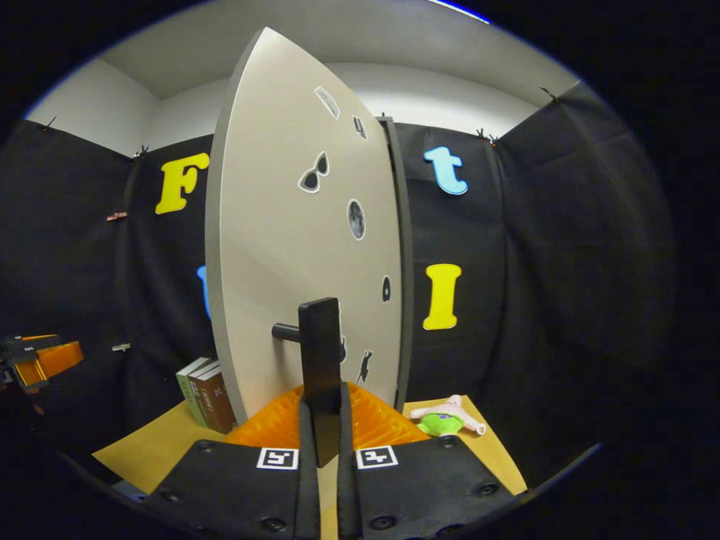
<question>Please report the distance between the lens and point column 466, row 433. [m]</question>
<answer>0.451m or so.</answer>
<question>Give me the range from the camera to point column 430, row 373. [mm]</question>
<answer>It's about 1001mm away.</answer>
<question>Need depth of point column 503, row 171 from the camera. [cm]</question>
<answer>Depth: 96.7cm.</answer>
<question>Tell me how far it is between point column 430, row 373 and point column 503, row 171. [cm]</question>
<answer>Around 116.1cm, point to point.</answer>
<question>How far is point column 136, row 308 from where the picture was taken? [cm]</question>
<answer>It's about 62.8cm away.</answer>
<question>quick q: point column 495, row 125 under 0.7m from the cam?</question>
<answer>no</answer>
